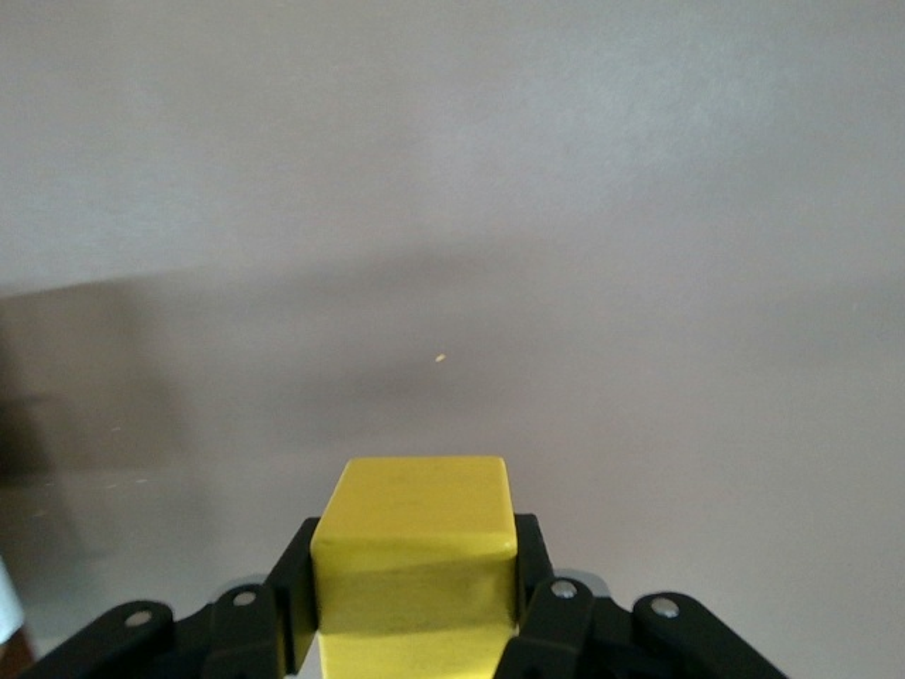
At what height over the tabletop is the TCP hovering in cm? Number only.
28
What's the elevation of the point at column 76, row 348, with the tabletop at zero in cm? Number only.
0
